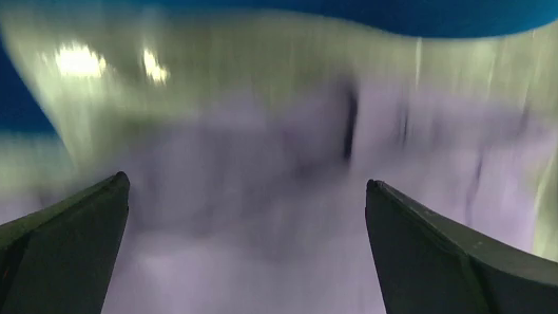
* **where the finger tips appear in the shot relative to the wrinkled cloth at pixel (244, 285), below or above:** above
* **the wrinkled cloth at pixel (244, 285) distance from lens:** 17.7 cm
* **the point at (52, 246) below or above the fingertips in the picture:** below
